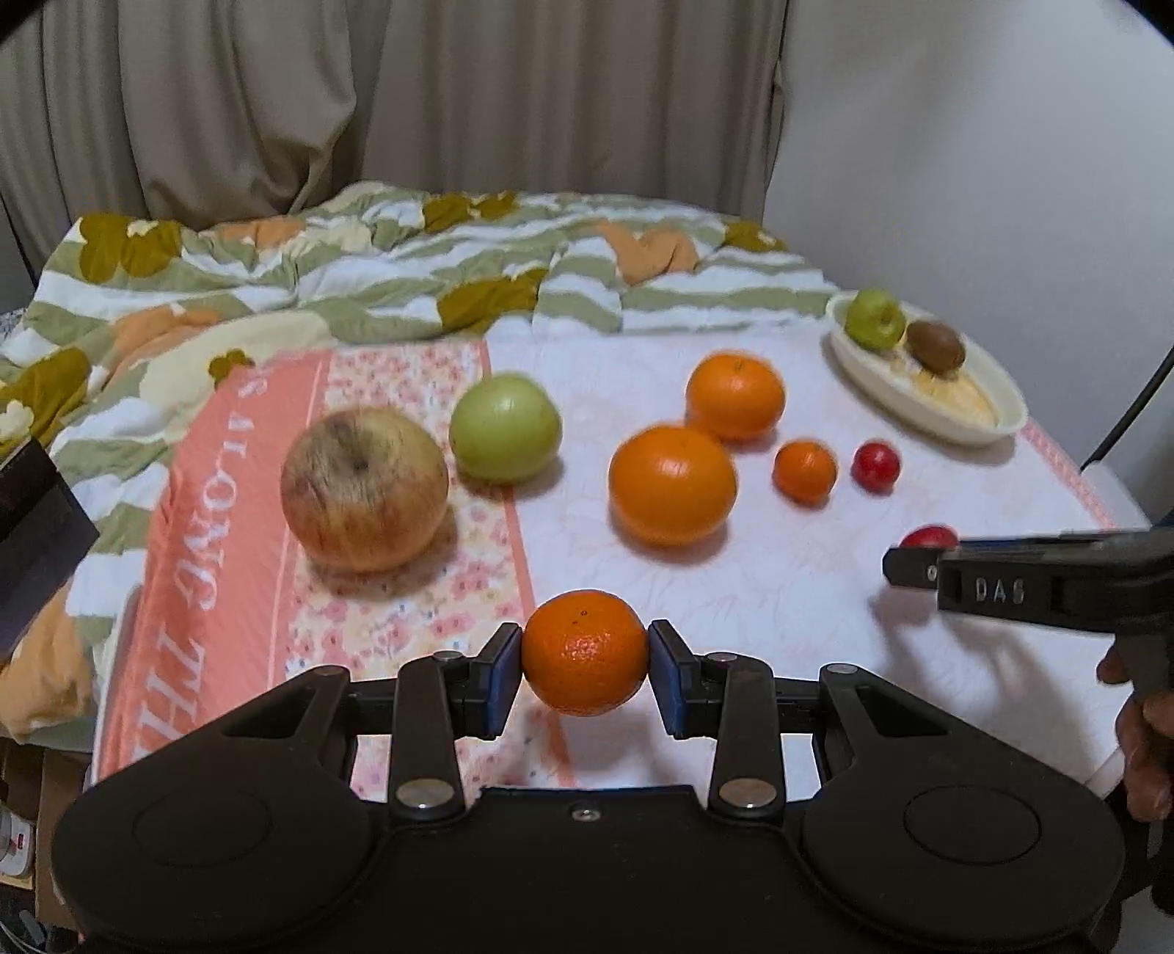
deeper object, the plate at (894,392) vs the mandarin at (670,478)	the plate
est. distance the mandarin at (670,478) to the plate at (894,392)	0.221 m
width (the mandarin at (670,478))	0.058 m
